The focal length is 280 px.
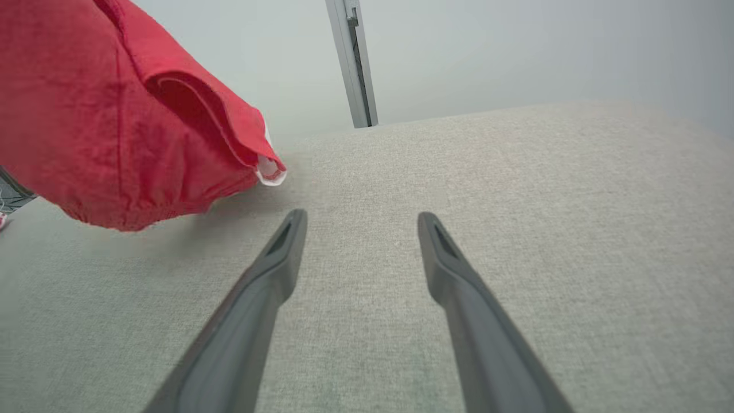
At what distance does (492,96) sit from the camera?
64.3cm

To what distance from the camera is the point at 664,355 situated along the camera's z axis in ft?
0.412

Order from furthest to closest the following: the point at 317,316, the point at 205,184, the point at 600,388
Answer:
1. the point at 205,184
2. the point at 317,316
3. the point at 600,388

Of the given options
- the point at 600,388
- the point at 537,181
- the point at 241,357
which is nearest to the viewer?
the point at 241,357

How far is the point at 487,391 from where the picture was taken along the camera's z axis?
0.185 ft

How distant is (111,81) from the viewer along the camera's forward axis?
0.157m

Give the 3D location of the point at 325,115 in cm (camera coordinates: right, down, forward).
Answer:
(-10.0, -22.5, 71.2)

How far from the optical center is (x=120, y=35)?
16.3cm

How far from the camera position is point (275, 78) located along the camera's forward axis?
66.8 centimetres

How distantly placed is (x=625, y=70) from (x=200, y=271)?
0.838 metres

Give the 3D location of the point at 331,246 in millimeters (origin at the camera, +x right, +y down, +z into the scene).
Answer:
(-26, 33, 219)

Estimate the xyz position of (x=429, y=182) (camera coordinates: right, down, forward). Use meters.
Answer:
(0.060, -0.021, 0.263)

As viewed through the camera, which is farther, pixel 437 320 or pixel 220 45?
pixel 220 45

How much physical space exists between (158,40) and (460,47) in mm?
582

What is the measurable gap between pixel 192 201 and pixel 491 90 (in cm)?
64.8

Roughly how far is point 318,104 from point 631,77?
0.698 meters

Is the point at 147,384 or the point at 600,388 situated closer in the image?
the point at 600,388

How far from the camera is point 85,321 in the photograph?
0.209 m

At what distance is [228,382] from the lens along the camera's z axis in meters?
0.053

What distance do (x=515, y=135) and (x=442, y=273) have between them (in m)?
0.285

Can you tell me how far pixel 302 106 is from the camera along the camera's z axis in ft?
2.306

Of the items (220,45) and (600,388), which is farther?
(220,45)

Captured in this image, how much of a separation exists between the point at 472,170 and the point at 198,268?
0.843ft
